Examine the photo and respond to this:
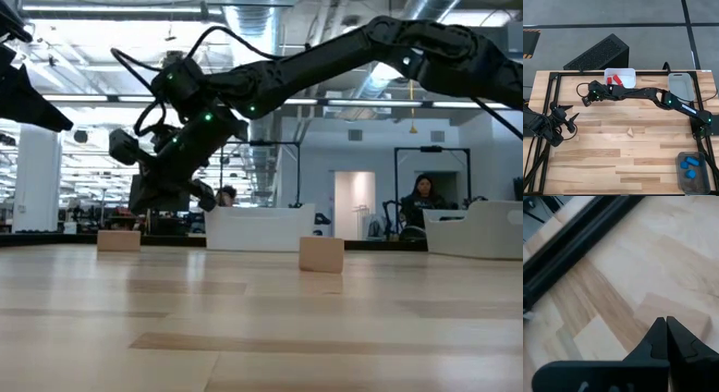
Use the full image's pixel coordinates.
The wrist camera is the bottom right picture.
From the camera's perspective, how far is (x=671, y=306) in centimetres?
17.9

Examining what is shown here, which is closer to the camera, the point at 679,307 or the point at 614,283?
the point at 679,307

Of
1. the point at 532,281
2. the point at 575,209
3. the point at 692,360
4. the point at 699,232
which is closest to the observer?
the point at 692,360

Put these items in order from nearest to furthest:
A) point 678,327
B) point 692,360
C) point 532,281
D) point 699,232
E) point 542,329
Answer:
point 692,360
point 678,327
point 699,232
point 542,329
point 532,281

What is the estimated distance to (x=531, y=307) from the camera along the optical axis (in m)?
0.294

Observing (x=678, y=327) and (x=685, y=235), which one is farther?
(x=685, y=235)

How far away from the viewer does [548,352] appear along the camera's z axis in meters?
0.239

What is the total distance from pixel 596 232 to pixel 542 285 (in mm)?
118

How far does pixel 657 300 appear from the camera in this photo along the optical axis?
19.1 centimetres

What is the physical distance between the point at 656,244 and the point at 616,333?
12.5 centimetres

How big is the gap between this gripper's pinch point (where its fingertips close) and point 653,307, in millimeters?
84

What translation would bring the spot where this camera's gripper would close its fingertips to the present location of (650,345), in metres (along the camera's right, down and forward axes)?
(-0.015, 0.001, -0.039)

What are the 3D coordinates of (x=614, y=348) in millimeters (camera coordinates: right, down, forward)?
(-6, 59, 192)

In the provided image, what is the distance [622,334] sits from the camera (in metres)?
0.195

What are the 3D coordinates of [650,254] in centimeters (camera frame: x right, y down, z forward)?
(3.9, -5.1, 22.7)

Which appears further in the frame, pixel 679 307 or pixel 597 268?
pixel 597 268

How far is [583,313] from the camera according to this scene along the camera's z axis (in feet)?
0.782

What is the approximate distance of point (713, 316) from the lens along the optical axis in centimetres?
15.4

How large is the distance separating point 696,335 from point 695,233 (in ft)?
0.413

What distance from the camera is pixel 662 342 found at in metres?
0.071

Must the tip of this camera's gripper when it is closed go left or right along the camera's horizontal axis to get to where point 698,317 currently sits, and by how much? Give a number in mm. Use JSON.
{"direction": "right", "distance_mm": 47}

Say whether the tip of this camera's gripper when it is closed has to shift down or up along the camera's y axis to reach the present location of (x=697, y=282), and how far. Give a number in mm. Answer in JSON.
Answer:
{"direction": "up", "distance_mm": 31}

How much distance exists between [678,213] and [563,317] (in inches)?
8.41

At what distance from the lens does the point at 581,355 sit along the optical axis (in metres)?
0.211

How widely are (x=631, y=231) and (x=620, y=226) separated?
2.9cm

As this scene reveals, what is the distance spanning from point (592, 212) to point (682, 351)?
31.1 cm

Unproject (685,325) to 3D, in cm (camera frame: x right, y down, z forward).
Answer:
(6.2, 3.0, 16.1)
